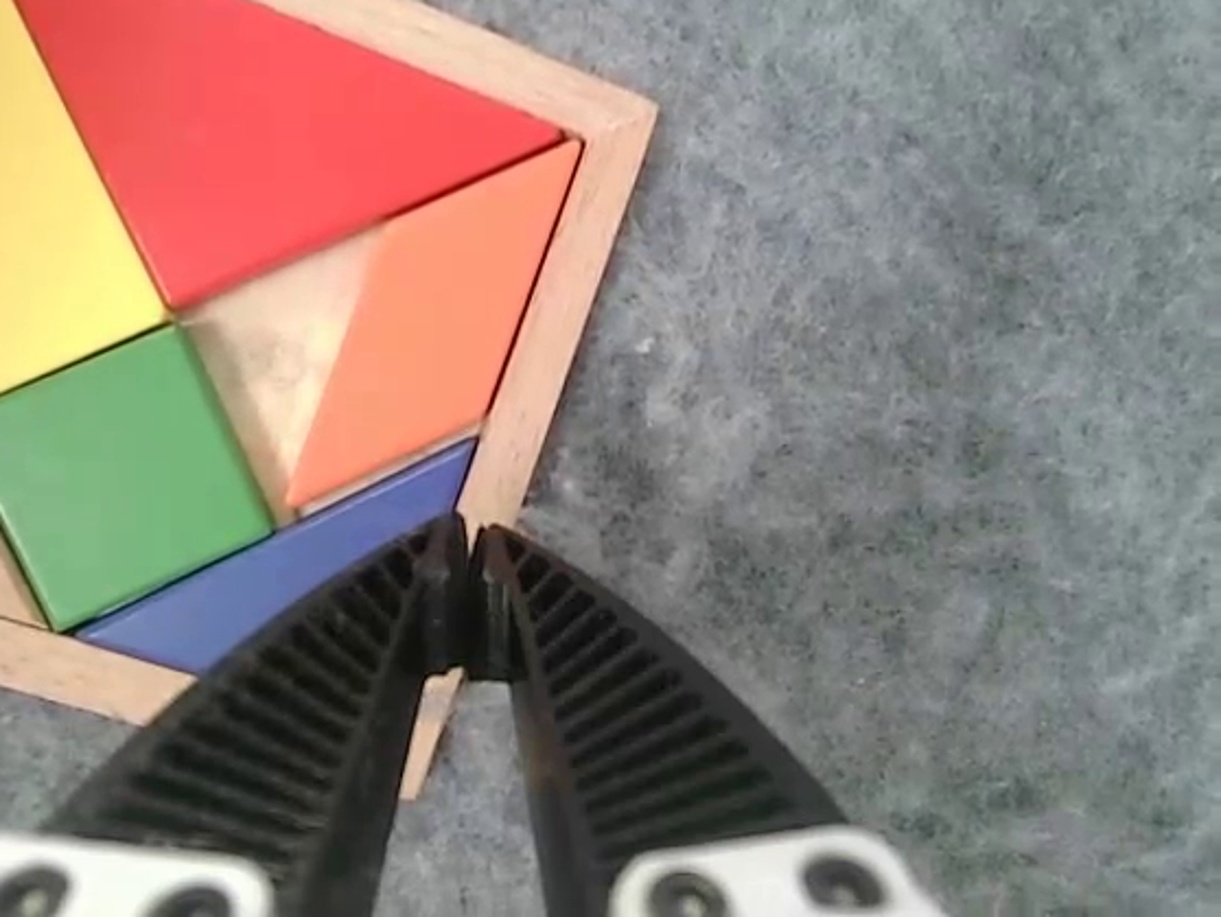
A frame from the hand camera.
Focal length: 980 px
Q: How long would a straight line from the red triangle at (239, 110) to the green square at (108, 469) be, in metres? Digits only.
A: 0.058
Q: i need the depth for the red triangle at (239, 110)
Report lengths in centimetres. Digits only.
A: 15.3
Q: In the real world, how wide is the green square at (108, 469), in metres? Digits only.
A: 0.035
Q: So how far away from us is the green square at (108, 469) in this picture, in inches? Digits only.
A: 5.9
